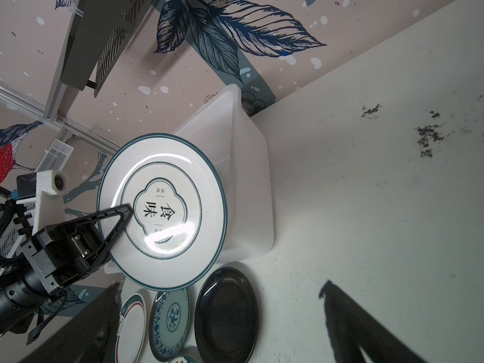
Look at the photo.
Q: how much sideways and how much vertical for the gripper to target the black plate at column 227, row 306
A: Right 0.010 m, down 0.279 m
Q: Could you tell me how far to the left or right the white plate at column 160, row 175 is from the fingers?
A: Left 0.076 m
Q: The white plate at column 160, row 175: how far in front of the fingers, along the direction the hand points?
A: About 0.170 m
Q: How far is it, along the gripper's heading, from the fingertips to the black plate at column 227, row 306?
A: About 0.174 m
